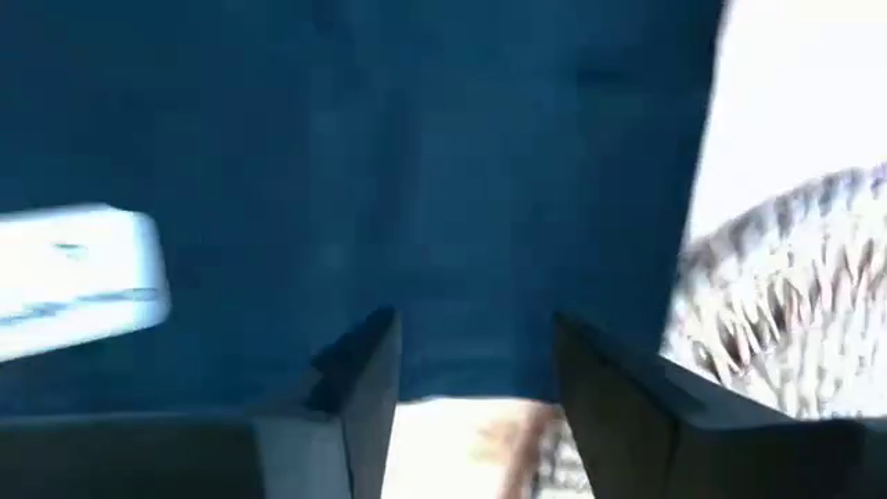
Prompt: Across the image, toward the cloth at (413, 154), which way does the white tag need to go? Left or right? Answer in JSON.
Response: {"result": "right"}

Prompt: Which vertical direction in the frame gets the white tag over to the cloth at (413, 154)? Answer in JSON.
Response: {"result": "up"}

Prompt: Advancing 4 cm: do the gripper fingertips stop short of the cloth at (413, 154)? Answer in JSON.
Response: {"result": true}

